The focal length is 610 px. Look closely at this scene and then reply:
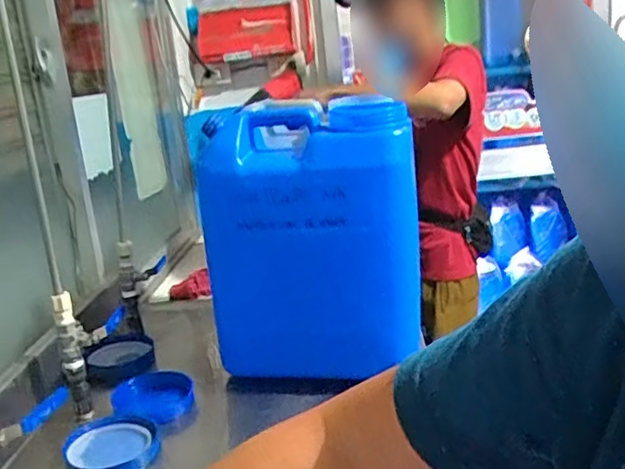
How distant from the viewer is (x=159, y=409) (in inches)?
35.24

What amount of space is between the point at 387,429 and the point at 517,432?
84 millimetres

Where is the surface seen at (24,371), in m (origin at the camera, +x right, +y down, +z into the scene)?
(-0.424, 0.202, 0.904)

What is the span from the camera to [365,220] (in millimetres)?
884

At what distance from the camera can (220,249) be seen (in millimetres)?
897

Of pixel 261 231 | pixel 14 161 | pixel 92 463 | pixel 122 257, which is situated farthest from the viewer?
pixel 14 161

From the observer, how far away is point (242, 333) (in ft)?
3.074

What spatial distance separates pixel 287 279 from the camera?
89.3 cm

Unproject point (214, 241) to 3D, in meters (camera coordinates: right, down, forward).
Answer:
(-0.145, 0.011, 0.905)

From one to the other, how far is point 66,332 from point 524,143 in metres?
1.802

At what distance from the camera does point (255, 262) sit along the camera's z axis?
0.886 meters

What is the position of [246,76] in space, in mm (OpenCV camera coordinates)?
(-230, -547, 2126)

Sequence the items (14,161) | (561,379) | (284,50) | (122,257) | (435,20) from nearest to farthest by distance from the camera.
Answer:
(561,379)
(122,257)
(14,161)
(435,20)
(284,50)

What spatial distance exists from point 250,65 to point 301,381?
140.2 centimetres

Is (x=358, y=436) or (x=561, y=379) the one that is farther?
(x=358, y=436)

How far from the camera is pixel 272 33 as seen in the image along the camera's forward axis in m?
2.052

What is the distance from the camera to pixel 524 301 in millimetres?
299

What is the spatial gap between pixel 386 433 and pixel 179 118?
1.606 metres

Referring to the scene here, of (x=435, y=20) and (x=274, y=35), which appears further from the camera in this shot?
(x=274, y=35)

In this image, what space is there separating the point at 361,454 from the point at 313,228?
53.5cm

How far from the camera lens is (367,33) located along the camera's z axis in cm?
157.9

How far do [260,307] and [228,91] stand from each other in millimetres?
1343

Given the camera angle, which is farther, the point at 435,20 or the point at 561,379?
the point at 435,20
